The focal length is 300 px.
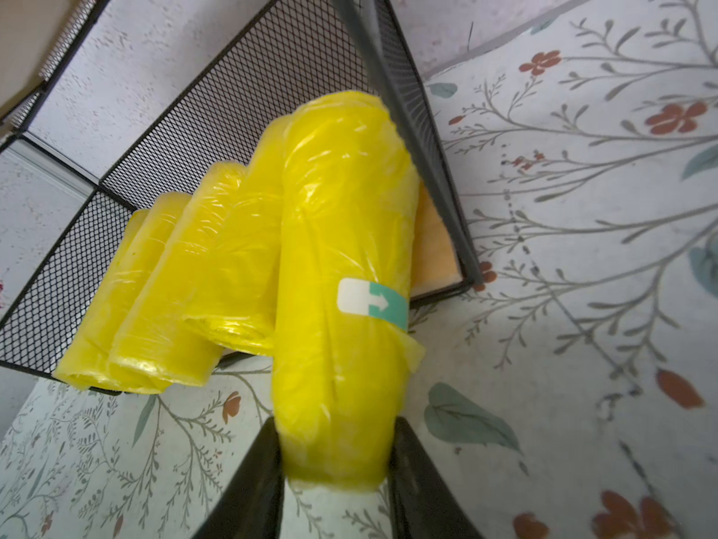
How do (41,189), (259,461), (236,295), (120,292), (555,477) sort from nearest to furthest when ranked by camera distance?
(259,461) → (555,477) → (236,295) → (120,292) → (41,189)

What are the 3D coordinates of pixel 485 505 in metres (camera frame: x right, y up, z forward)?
(0.039, -0.069, 0.099)

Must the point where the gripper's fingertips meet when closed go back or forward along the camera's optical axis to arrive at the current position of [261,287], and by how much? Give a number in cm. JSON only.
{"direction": "forward", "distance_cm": 3.6}

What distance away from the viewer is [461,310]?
0.132m

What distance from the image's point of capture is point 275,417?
0.087m

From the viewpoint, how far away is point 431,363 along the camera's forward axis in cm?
12.8

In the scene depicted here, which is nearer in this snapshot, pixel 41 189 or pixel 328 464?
pixel 328 464

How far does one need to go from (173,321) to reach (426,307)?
13.1cm

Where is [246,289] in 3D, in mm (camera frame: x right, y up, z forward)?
(-51, -8, 132)

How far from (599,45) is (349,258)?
0.569 feet

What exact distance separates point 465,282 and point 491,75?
139 millimetres

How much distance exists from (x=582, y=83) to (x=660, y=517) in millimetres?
164

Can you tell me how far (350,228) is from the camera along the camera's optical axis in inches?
3.96

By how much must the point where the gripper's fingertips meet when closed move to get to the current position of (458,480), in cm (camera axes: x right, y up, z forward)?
(4.0, -1.7, 0.9)

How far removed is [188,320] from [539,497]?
5.70 inches

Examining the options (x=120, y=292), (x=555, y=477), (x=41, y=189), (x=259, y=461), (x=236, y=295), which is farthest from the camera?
(x=41, y=189)

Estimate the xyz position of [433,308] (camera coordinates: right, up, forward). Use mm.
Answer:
(33, -16, 139)

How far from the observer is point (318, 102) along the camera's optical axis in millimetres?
127

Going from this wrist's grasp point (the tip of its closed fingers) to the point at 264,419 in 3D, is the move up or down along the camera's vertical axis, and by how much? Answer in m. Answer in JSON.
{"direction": "down", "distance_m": 0.025}

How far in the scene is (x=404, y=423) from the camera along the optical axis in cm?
9.0

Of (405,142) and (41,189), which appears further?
(41,189)

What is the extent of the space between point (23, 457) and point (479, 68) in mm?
548

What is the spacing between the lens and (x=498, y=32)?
0.240 metres

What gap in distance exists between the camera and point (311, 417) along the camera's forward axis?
0.268 feet

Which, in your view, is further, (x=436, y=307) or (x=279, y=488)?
(x=436, y=307)

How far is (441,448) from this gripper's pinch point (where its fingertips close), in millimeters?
41

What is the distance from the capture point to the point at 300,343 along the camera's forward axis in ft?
0.293
